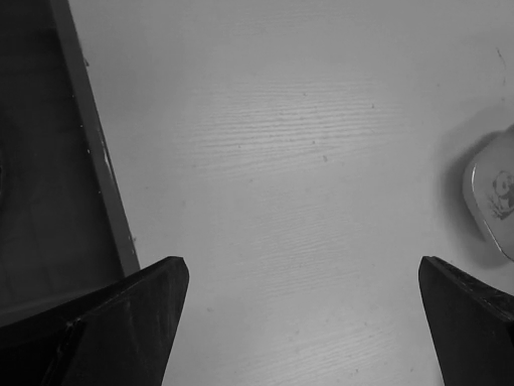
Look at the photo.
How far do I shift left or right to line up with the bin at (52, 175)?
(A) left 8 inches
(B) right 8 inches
A
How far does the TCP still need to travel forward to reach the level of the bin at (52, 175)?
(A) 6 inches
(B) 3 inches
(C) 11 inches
A
